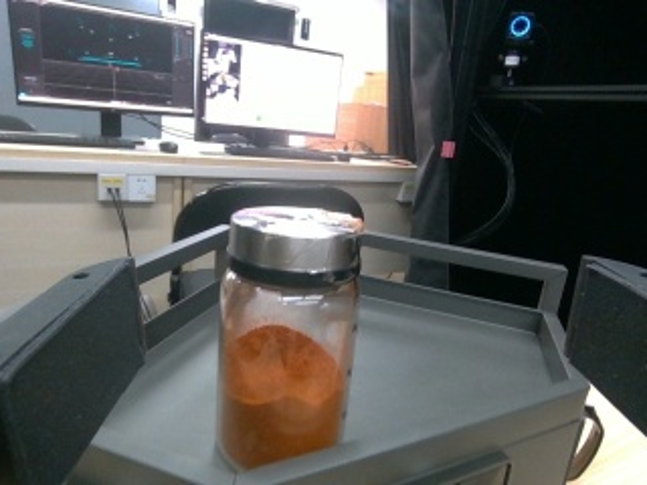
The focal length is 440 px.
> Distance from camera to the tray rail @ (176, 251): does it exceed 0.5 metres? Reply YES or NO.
NO.
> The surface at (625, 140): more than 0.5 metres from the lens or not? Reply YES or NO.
YES.
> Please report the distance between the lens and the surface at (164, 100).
1.70 metres.
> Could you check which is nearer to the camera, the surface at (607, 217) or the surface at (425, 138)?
The surface at (607, 217).
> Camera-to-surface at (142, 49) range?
1.62 metres.
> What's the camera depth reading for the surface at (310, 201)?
1.01 metres.
